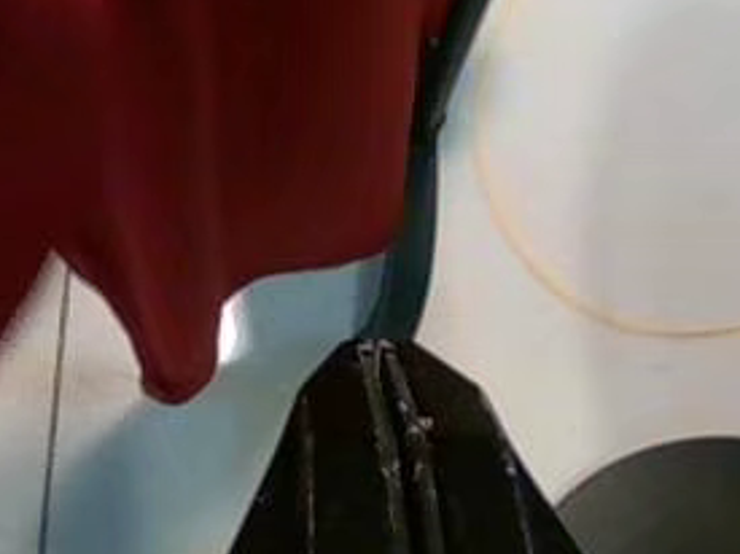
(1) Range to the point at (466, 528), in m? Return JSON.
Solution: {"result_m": 0.077}
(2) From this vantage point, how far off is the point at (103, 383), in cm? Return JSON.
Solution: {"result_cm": 68.1}
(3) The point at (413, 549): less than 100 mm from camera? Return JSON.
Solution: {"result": true}
